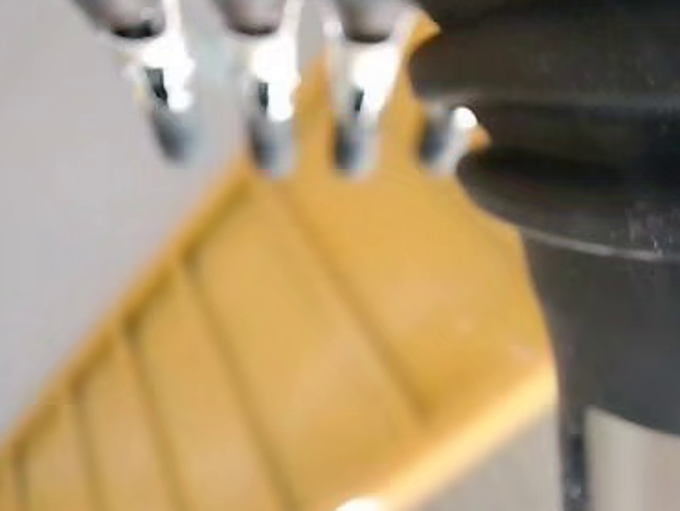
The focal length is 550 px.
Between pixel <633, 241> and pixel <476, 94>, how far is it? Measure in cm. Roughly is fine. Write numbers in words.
two centimetres
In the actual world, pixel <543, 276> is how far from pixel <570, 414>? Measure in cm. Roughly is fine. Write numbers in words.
two centimetres
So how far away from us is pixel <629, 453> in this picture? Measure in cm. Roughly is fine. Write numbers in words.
seven centimetres
